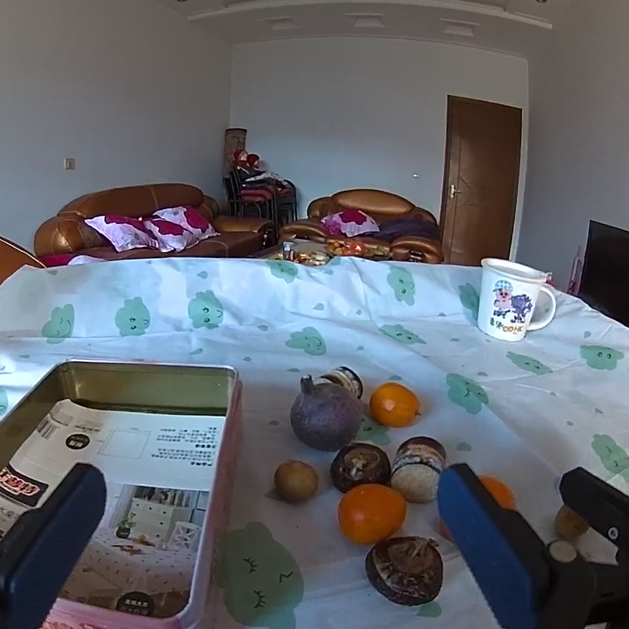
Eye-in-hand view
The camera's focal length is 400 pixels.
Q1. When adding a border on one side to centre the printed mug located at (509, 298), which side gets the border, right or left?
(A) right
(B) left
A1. A

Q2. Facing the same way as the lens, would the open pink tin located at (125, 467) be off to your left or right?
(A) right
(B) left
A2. B

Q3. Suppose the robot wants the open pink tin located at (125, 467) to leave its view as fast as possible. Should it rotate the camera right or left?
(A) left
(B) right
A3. B

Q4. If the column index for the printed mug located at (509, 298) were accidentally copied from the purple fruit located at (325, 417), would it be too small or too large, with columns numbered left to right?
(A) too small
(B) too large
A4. A

